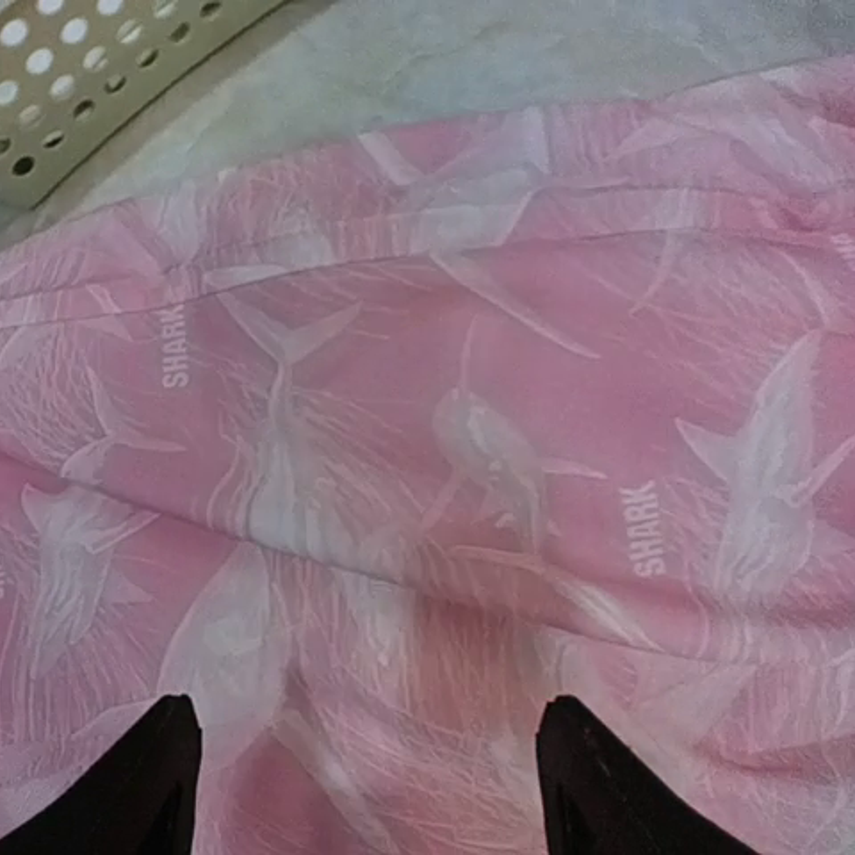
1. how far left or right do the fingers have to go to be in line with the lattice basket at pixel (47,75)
That's 11 cm to the left.
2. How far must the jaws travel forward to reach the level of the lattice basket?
About 13 cm along the axis.
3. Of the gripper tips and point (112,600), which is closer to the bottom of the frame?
The gripper tips are nearer the bottom of the frame than point (112,600).
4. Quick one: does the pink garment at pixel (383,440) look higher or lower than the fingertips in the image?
The pink garment at pixel (383,440) is higher in the image.
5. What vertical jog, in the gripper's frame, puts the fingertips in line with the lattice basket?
Looks like 12 cm up.
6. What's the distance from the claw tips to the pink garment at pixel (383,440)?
My estimate: 9 cm.
